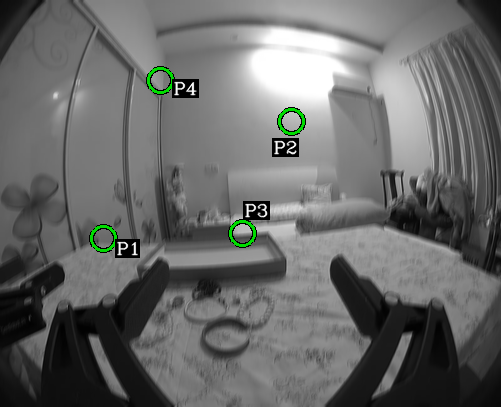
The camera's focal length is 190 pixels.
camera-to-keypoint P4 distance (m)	2.1
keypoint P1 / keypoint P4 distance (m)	2.3
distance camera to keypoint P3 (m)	1.8
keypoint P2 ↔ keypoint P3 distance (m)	1.7
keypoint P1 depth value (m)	1.1
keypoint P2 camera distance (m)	2.4
